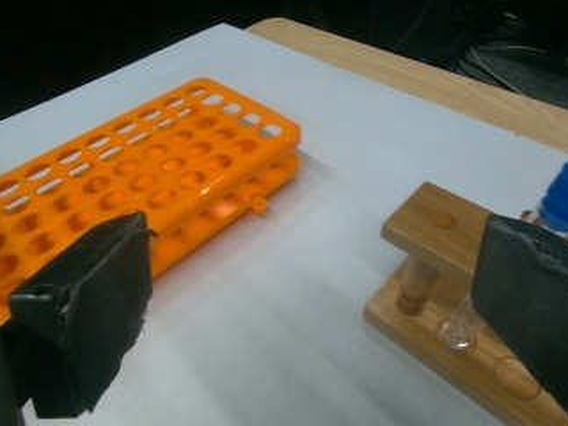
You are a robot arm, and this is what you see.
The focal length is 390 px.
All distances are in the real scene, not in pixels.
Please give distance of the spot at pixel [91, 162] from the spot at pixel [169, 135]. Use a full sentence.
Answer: The real-world distance between the spot at pixel [91, 162] and the spot at pixel [169, 135] is approximately 6 cm.
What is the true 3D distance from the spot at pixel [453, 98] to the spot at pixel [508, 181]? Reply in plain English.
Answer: Straight-line distance, the spot at pixel [453, 98] to the spot at pixel [508, 181]: 15 cm.
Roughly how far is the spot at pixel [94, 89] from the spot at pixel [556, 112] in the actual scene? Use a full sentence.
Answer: The straight-line distance between the spot at pixel [94, 89] and the spot at pixel [556, 112] is 48 cm.
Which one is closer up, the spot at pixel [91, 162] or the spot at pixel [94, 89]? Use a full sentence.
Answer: Of the spot at pixel [91, 162] and the spot at pixel [94, 89], the one in front from the camera's view is the spot at pixel [91, 162].
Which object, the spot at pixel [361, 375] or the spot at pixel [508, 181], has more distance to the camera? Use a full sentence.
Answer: Of the spot at pixel [361, 375] and the spot at pixel [508, 181], the camera is farther from the spot at pixel [508, 181].
